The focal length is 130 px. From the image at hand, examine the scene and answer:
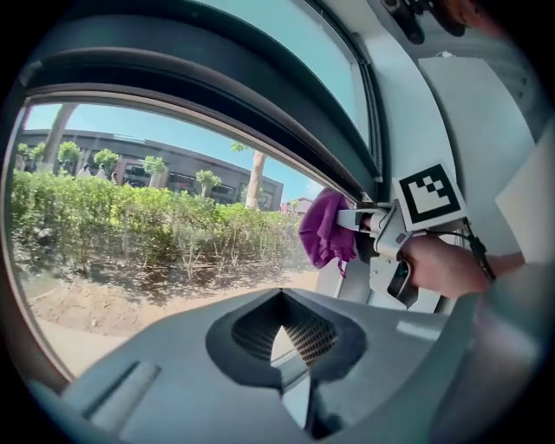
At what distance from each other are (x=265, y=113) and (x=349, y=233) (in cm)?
24.2

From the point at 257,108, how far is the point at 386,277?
0.969 ft

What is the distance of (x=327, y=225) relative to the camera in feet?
0.695

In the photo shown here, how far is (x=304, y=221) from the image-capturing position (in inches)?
9.25

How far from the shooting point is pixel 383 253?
0.419ft

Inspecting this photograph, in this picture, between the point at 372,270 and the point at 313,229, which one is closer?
the point at 372,270

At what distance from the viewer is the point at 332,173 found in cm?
30.6

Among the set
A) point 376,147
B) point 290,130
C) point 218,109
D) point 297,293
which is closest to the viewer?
point 297,293

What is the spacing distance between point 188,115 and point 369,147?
20.99 inches

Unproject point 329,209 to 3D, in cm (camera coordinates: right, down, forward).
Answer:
(8.7, -2.6, 21.6)

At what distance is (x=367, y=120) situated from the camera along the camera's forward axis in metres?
0.374

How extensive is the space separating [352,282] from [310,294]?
18.65 inches

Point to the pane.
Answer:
[130,225]

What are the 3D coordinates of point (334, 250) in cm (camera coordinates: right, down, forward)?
(9.8, 4.7, 22.1)

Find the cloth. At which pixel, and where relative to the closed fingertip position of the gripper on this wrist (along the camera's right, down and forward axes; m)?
(325, 230), offset (0.069, -0.043, 0.101)

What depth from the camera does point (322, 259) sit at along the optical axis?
232 mm

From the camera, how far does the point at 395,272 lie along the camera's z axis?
0.121m

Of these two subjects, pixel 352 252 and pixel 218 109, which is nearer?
pixel 218 109

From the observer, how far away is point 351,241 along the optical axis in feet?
0.686
